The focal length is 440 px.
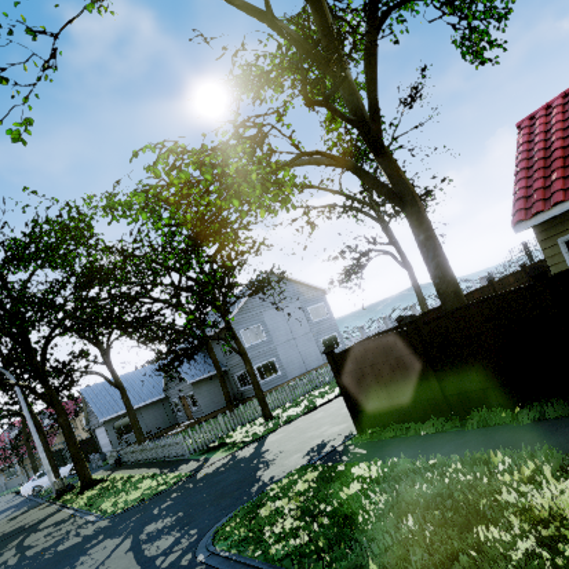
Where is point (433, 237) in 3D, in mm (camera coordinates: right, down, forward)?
(4012, -1224, 11414)

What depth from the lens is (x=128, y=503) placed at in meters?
15.1

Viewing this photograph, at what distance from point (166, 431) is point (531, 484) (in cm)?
4061

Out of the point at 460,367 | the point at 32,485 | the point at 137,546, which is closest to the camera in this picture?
the point at 460,367

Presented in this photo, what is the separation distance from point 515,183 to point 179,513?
42.8ft

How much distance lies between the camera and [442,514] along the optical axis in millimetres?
5066

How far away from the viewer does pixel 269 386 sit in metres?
34.6

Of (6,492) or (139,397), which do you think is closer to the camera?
(139,397)

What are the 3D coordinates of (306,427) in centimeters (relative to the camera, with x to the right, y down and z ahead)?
(84, 506, 1517)

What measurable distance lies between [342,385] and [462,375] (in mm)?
3517

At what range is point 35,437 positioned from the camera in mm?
27660

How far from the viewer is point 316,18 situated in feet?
40.2

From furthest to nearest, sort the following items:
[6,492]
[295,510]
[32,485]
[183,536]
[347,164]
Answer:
[6,492], [32,485], [347,164], [183,536], [295,510]

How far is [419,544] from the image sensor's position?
4.70m

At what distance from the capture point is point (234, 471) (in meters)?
13.1

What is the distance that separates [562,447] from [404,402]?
426 cm

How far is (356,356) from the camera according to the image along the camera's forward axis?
406 inches

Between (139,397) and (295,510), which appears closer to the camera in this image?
(295,510)

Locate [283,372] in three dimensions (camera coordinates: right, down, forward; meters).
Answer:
(0.09, 7.24, 35.60)

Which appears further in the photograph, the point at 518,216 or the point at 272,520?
the point at 518,216

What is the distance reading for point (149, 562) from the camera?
8.36 metres

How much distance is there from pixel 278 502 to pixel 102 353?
94.2ft

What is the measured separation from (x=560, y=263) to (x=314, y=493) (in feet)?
30.0
